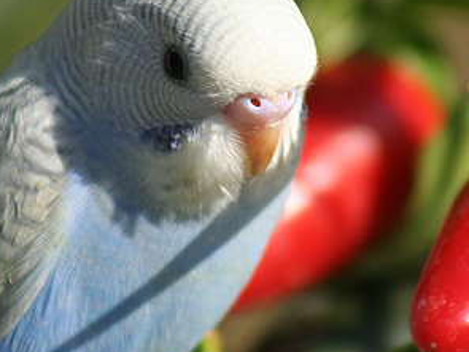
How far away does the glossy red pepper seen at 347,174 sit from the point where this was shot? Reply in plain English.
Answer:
It's about 16.5 cm away.
